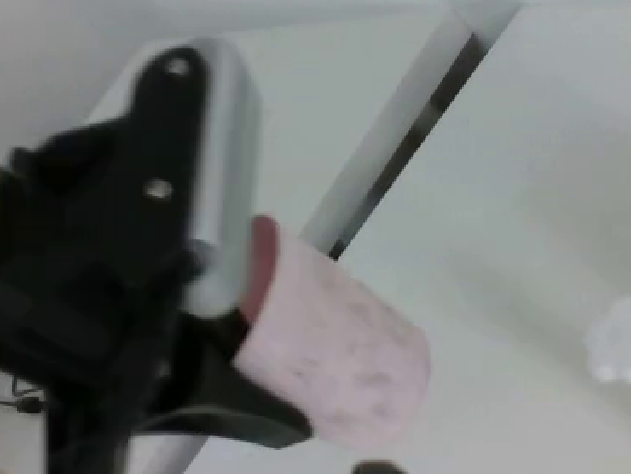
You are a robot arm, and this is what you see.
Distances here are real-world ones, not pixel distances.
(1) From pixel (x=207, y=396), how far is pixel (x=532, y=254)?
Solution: The straight-line distance between pixel (x=207, y=396) and pixel (x=532, y=254) is 14 inches.
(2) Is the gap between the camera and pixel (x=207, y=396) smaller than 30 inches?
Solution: Yes
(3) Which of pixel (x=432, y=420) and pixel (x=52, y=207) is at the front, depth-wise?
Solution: Comparing how far pixel (x=432, y=420) and pixel (x=52, y=207) are from the camera, the nearer is pixel (x=52, y=207).
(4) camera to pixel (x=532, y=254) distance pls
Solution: Pixel (x=532, y=254) lies at roughly 24 inches from the camera.
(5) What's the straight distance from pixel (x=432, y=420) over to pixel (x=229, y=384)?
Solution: In the real scene, pixel (x=432, y=420) and pixel (x=229, y=384) are separated by 12 inches, point to point.
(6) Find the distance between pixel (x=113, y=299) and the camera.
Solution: From the lens, pixel (x=113, y=299) is about 11 inches away.
